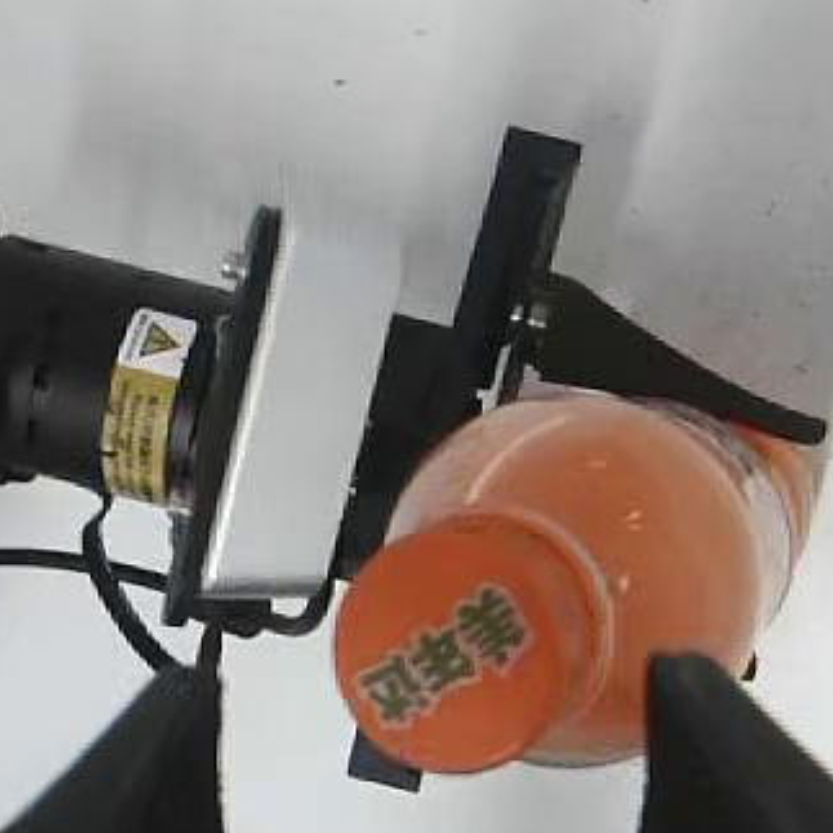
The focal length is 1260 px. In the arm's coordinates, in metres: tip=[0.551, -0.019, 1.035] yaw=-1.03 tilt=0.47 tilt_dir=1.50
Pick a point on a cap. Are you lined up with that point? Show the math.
Cap: pixel (452, 643)
Going straight down, the gripper lands at: (509, 683)
Gap right in the image ~ -0.007 m
Gap up in the image ~ 0.004 m
Image right, in the arm's axes = (cos(yaw), sin(yaw)) = (cos(-1.03), sin(-1.03)) = (0.515, -0.857)
Image up, in the arm's axes = (-sin(yaw), cos(yaw)) = (0.857, 0.515)
Move = gap right * image right + gap up * image up = -0.007 * (0.515, -0.857) + 0.004 * (0.857, 0.515) = (0.000, 0.008) m
New position = tip + move = (0.551, -0.019) + (0.000, 0.008) = (0.551, -0.011) m
Distance to move = sqrt(0.000**2 + 0.008**2) = 0.008 m
Lined up (within 0.02 m)? 0.008 < 0.02, so yes
